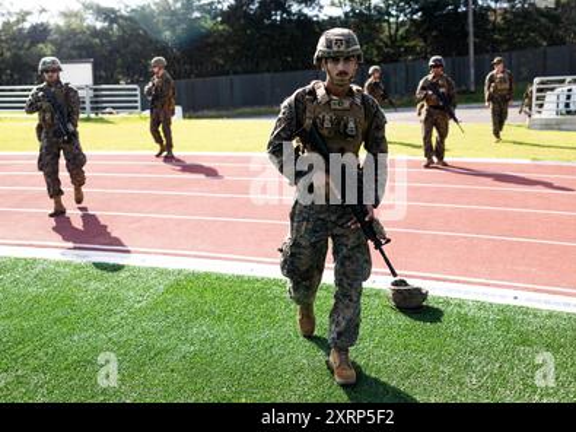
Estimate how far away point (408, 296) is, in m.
4.691
